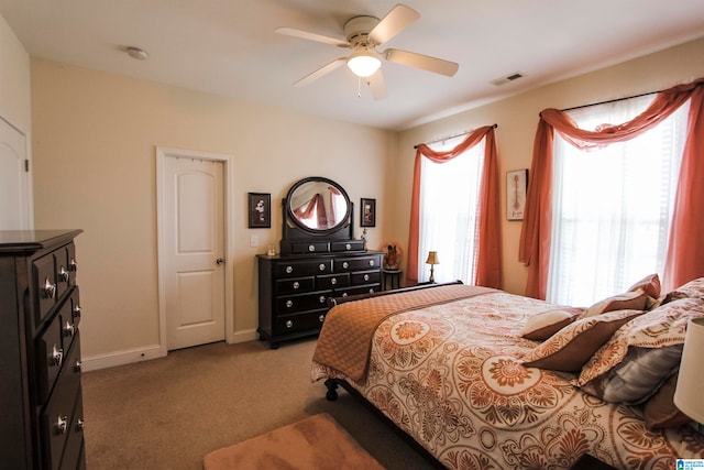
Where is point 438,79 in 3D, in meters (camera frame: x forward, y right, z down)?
(3.01, 0.79, -1.43)

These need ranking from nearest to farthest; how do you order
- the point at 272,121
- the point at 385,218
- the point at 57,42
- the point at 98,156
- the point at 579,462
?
1. the point at 579,462
2. the point at 57,42
3. the point at 98,156
4. the point at 272,121
5. the point at 385,218

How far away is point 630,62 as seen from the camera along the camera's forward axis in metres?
2.52

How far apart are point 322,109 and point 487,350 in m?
3.19

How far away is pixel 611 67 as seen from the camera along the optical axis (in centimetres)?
263

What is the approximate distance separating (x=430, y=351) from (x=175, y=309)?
9.22ft

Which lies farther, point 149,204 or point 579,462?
point 149,204

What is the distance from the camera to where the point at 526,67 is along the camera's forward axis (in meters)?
2.74

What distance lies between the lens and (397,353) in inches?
71.5

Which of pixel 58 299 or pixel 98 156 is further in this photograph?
pixel 98 156

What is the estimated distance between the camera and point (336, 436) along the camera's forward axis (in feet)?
6.69

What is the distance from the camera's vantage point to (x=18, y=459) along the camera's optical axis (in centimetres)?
83

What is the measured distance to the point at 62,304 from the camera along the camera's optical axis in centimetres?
114

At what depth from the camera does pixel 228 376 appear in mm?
2850

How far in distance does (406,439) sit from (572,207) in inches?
94.0

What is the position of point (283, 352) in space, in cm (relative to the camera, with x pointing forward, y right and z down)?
(338, -71, 121)

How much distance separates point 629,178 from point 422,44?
6.20 ft

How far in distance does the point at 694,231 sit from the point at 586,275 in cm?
77

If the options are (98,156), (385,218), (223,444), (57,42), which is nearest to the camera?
(223,444)

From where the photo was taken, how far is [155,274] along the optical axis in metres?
3.20

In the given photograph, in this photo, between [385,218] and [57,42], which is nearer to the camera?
[57,42]

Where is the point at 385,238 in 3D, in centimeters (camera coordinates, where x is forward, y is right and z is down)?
(482, 49, 5)

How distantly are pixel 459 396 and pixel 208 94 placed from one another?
3466mm
